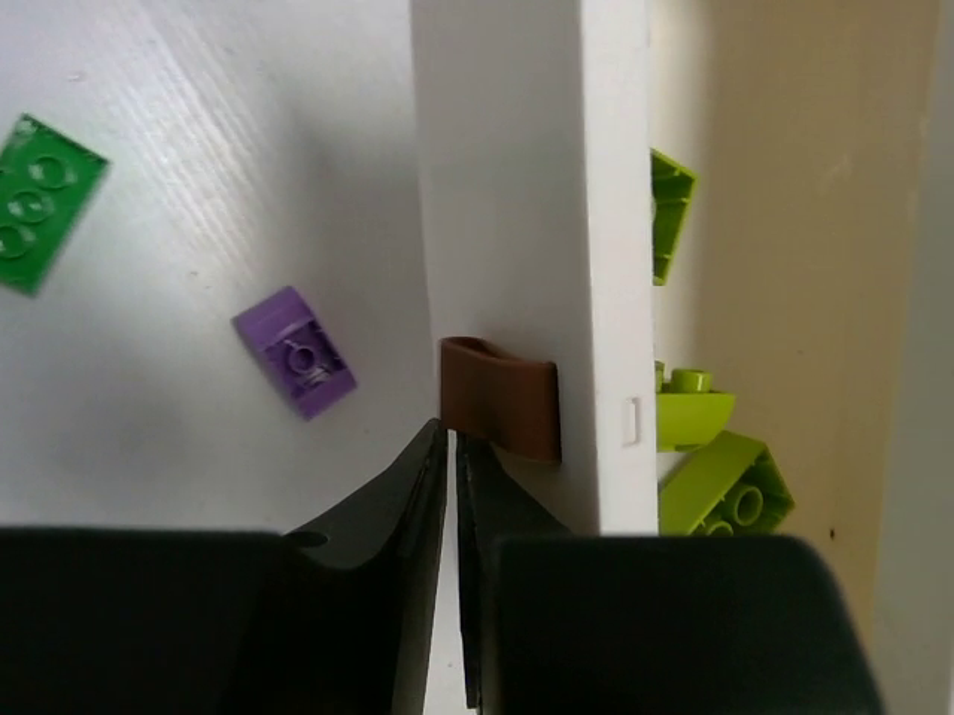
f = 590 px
- Could you check if the purple brick at x=279, y=328 is to the left or right of the green lego at x=51, y=175 in this image?
- Right.
- For grasp planning: is the width of the purple brick at x=279, y=328 less than 1.7 cm?
- No.
- Compared with the green lego at x=51, y=175, is the purple brick at x=279, y=328 down or up in the picture?
- Down.
